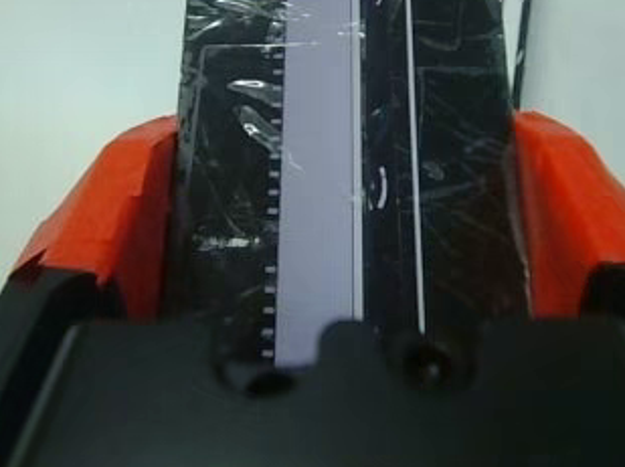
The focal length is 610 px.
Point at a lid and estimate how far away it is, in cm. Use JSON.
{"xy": [344, 144], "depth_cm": 11.1}
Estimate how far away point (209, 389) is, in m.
0.054
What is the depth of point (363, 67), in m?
0.116
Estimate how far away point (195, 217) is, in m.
0.107
